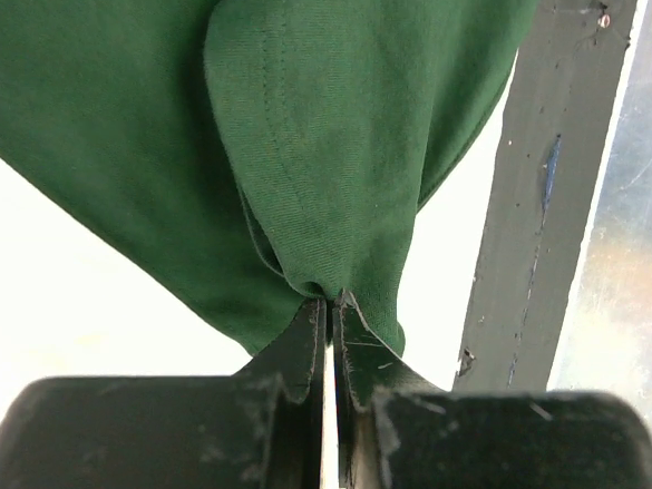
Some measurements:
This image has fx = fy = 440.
**Question:** Point to the green cloth. Answer "absent" if you can't see it.
**Answer:** x=334, y=124

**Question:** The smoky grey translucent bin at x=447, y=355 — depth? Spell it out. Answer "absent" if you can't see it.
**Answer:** absent

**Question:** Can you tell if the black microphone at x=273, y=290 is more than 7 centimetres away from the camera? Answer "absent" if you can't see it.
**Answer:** absent

**Question:** Tell me which of the spot at pixel x=292, y=0 and the spot at pixel x=408, y=126 is more distant from the lens.
**Answer:** The spot at pixel x=408, y=126.

